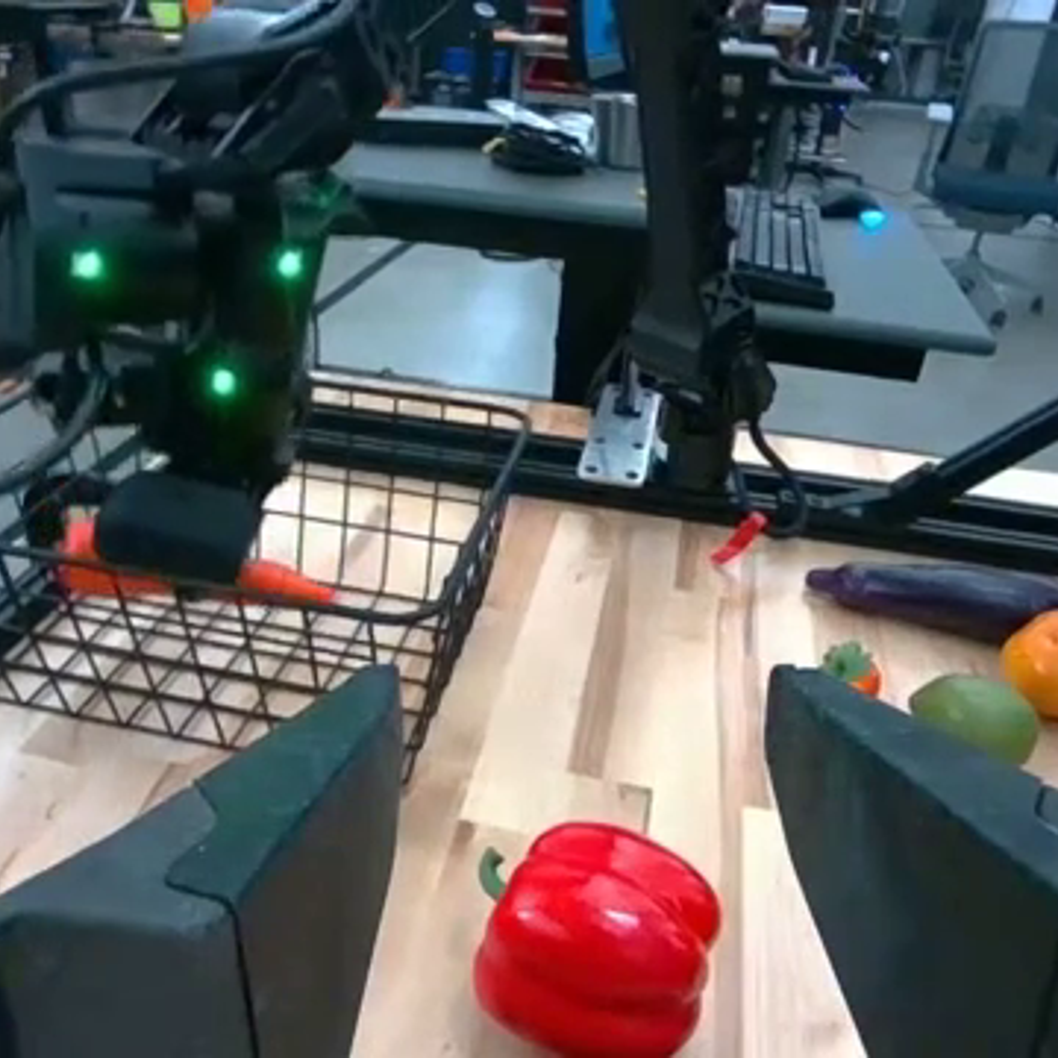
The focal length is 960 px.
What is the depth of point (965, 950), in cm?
6.7
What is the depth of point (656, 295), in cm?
62.4
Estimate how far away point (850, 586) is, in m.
0.61
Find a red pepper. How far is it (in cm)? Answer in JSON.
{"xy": [606, 912], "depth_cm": 32.5}
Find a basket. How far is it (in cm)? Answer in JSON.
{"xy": [195, 662], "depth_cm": 49.3}
